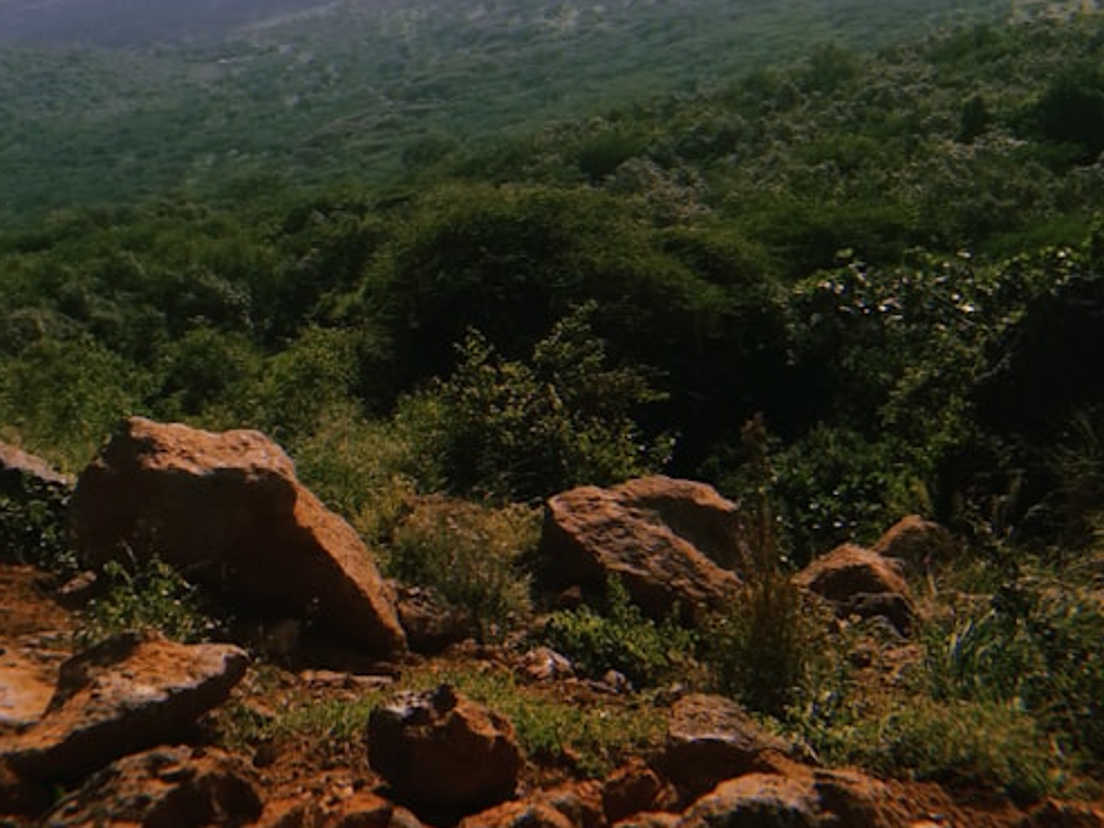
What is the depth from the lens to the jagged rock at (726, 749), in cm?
327.1
